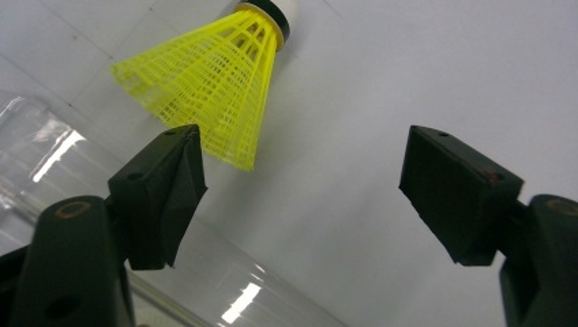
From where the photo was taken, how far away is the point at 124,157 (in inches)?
5.60

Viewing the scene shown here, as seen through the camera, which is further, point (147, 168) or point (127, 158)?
point (127, 158)

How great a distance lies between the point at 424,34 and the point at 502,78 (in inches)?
2.14

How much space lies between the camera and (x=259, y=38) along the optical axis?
123 mm

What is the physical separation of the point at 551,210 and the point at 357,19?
0.400ft

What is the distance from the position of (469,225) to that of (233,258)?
0.377 ft

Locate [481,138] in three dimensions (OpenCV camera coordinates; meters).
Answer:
(0.113, -0.014, 0.170)

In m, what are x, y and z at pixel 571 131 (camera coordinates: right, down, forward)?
(0.174, -0.019, 0.179)

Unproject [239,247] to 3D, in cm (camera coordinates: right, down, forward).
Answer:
(-2.6, 4.4, 15.6)

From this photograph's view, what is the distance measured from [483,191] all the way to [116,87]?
151 mm

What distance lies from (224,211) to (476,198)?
0.113 meters

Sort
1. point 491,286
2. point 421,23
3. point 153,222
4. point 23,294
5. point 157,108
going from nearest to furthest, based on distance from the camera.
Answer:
point 23,294 → point 153,222 → point 157,108 → point 421,23 → point 491,286

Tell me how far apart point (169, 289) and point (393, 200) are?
0.130 meters

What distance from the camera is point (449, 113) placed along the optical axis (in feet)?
0.543

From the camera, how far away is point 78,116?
137mm

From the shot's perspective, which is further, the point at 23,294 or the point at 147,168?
the point at 147,168

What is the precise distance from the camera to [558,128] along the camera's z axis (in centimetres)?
17.7

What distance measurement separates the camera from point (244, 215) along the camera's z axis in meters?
0.154

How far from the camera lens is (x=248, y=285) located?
0.159 metres

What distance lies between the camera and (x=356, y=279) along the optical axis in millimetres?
169

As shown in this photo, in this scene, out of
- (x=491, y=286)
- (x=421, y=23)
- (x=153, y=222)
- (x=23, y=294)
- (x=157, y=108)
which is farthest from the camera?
(x=491, y=286)

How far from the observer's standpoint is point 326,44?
151mm
